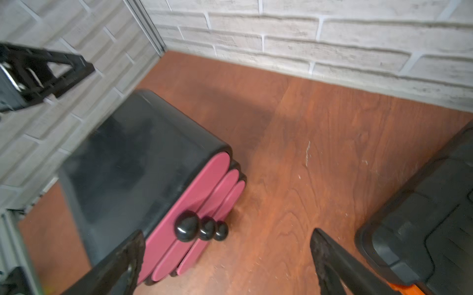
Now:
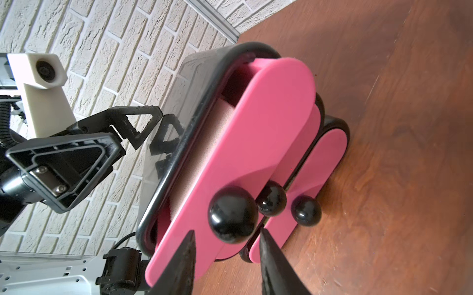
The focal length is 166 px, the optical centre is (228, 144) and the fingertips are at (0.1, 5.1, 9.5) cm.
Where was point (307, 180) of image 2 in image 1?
[223, 210]
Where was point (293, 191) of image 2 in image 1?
[216, 217]
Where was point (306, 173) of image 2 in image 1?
[224, 206]
